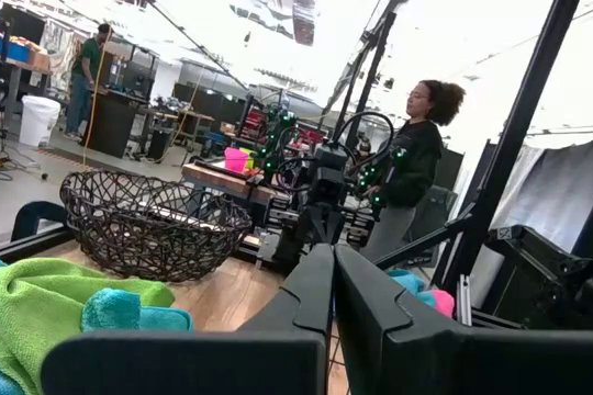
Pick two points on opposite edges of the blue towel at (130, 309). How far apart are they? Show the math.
True span ≈ 9.8 cm
Opposite edges: (83, 310), (179, 309)
Span in the image = √((179 − 83)² + (310 − 309)²) = 96 px
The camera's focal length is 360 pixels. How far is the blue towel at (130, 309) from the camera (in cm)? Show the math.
Distance from the camera = focal length × true span / span in the image = 360 × 9.8 / 96 = 36.8 cm
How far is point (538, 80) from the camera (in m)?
0.697
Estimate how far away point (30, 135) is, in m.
4.353
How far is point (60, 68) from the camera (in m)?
4.655
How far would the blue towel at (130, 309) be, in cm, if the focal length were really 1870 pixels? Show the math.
Distance from the camera = focal length × true span / span in the image = 1870 × 9.8 / 96 = 190.9 cm
